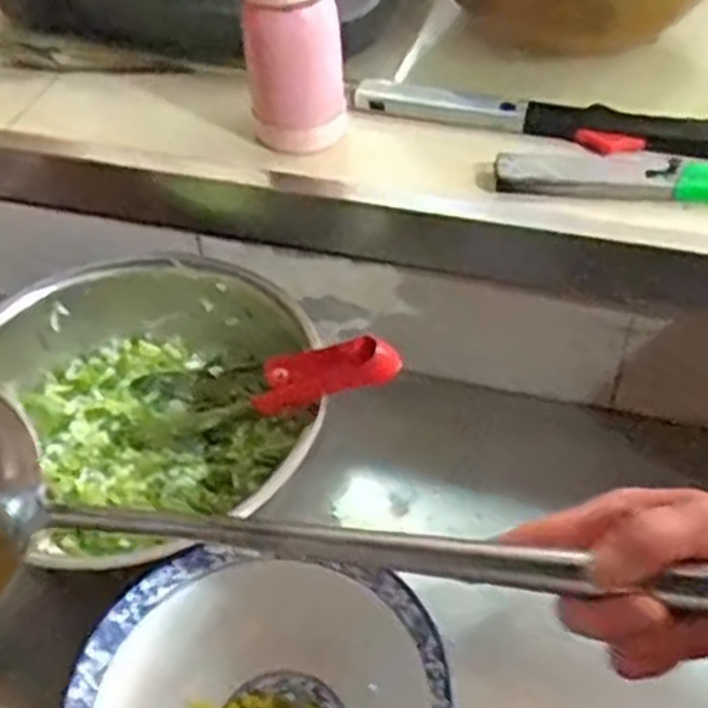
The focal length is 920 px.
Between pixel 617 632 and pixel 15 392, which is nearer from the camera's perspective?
pixel 617 632

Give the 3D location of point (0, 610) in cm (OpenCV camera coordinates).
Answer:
(-23.1, 16.8, 62.0)

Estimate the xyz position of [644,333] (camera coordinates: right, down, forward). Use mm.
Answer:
(212, -15, 663)

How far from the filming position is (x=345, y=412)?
770 millimetres

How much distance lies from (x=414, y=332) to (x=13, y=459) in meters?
0.336

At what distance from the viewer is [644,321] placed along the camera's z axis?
653 millimetres

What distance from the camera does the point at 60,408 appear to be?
0.672 meters

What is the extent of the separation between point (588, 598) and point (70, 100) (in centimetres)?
57.8

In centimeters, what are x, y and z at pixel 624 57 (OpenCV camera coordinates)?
(24.0, -26.3, 80.9)

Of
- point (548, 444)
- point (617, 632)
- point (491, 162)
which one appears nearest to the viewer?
point (617, 632)

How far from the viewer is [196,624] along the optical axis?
2.046 ft

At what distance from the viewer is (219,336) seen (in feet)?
2.336

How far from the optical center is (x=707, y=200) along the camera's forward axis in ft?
2.031

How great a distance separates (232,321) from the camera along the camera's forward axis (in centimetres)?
69.8

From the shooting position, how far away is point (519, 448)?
0.744m

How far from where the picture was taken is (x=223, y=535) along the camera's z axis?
45.0 centimetres

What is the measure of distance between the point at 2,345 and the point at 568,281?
414 millimetres

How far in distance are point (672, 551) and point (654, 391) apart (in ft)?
1.192

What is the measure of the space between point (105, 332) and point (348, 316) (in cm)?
18.6

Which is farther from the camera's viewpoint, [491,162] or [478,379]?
[478,379]

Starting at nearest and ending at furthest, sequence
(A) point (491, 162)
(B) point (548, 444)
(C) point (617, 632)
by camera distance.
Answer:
(C) point (617, 632)
(A) point (491, 162)
(B) point (548, 444)

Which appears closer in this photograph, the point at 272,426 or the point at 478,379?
the point at 272,426

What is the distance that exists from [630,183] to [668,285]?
77mm
